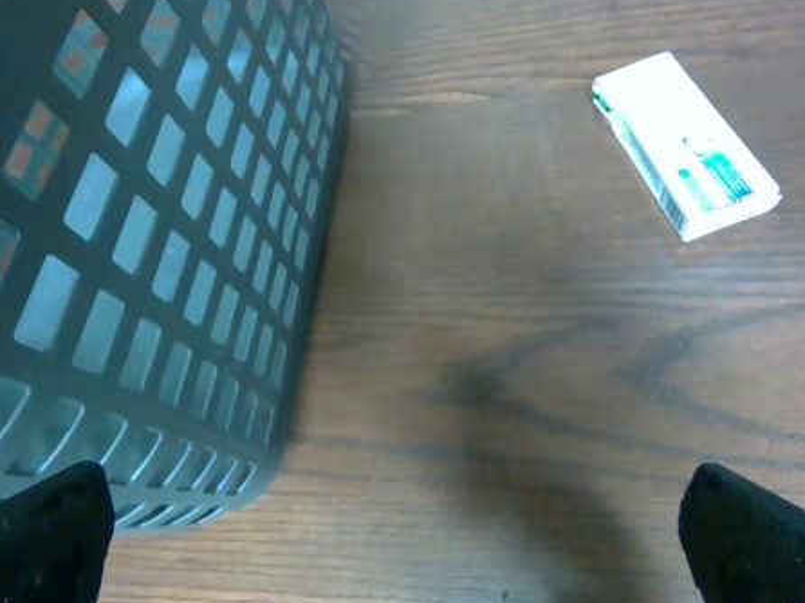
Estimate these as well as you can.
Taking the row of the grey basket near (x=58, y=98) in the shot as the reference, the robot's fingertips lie below it.
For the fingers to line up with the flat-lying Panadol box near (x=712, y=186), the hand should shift 17.7 cm to the right.
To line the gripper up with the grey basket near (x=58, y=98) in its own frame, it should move 9.0 cm to the left and 4.8 cm up.
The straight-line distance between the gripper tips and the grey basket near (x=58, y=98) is 13.9 cm.
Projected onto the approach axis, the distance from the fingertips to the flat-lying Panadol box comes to 24.4 cm.
